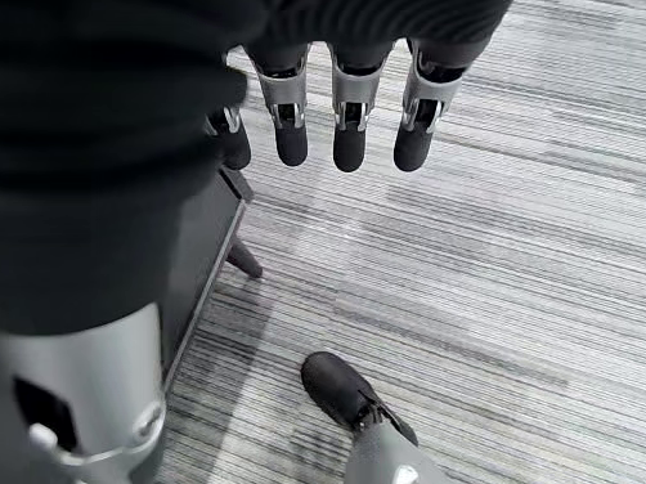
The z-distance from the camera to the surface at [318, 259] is 0.613 m.
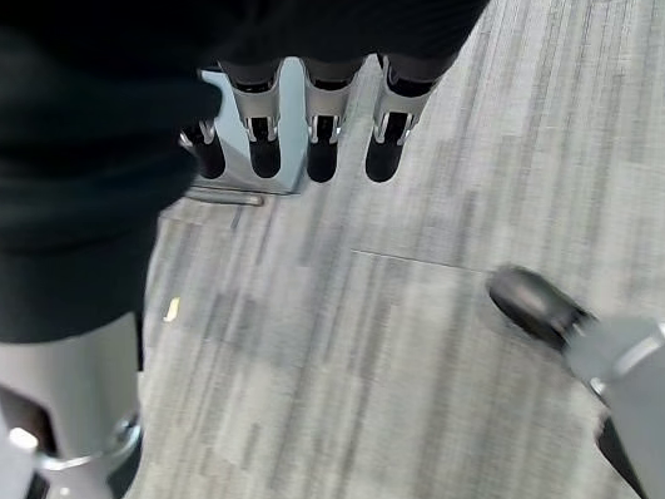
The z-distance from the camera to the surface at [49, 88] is 0.044 m.
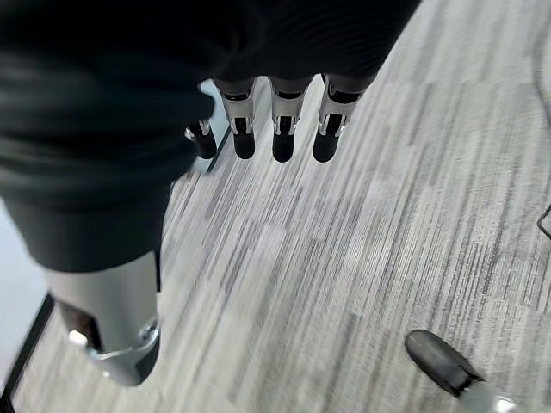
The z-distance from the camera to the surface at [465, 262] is 0.512 m.
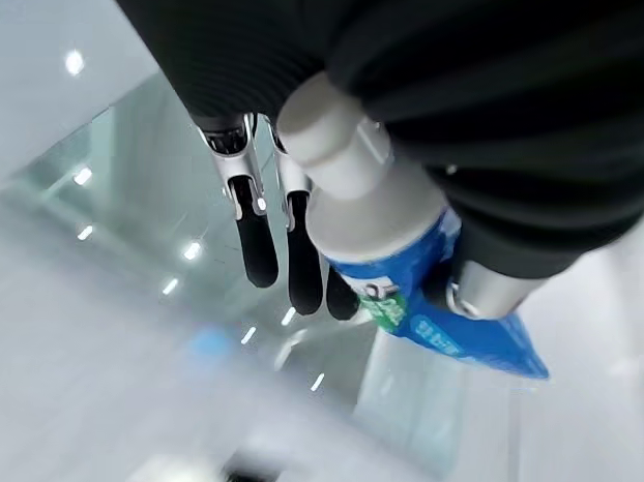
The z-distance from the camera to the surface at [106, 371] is 0.352 m.
